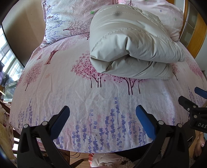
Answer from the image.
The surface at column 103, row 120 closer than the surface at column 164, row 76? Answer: Yes.
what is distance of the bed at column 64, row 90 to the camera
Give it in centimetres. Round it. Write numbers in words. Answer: Nineteen centimetres.
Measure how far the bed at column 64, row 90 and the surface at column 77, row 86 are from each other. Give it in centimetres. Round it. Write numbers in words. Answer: Three centimetres.
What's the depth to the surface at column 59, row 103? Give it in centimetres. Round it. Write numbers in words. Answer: Seventeen centimetres.
